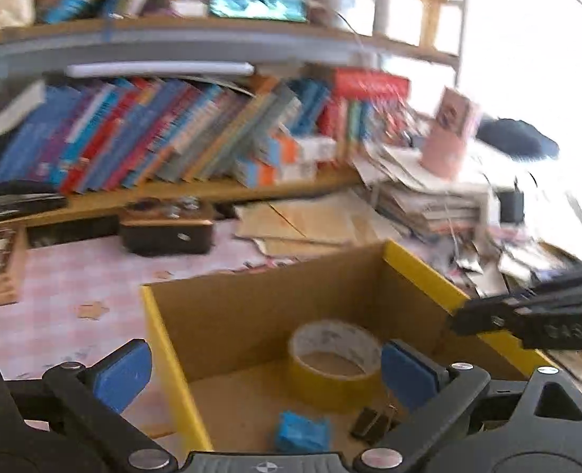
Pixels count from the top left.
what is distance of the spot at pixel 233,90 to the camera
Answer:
67 cm
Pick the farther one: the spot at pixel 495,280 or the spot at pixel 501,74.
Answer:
the spot at pixel 501,74
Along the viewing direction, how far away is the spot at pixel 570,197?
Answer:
135 cm
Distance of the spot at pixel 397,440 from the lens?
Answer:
7 cm
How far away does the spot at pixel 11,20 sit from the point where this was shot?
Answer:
38 cm
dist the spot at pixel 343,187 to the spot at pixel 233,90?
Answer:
29 cm
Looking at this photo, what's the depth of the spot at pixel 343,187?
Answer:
79 cm
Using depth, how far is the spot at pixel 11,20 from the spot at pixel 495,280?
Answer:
78 cm
